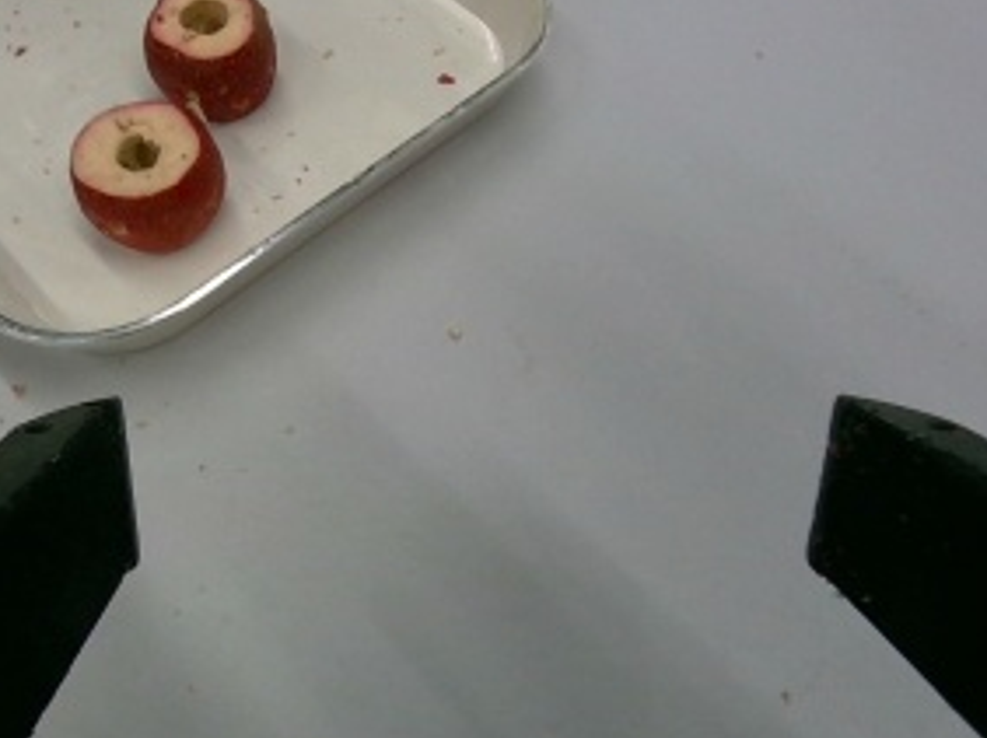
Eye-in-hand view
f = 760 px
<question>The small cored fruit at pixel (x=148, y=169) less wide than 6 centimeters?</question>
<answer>Yes.</answer>
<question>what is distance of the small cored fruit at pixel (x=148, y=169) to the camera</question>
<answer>The small cored fruit at pixel (x=148, y=169) sits about 15.1 centimeters away.</answer>
